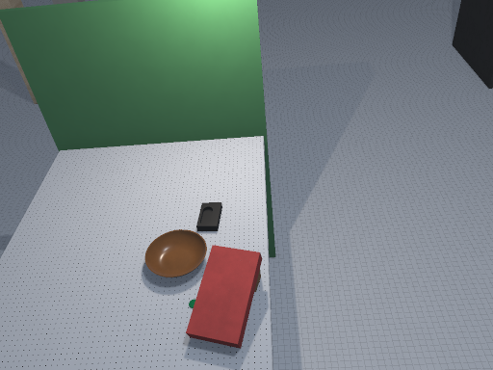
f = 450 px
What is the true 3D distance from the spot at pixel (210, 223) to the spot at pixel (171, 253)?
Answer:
0.122m
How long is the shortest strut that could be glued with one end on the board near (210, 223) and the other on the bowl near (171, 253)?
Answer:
0.032m
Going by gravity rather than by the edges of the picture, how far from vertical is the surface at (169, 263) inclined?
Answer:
90°
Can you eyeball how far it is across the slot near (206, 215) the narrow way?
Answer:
0.026m
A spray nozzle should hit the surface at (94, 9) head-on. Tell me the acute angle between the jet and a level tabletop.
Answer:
0°
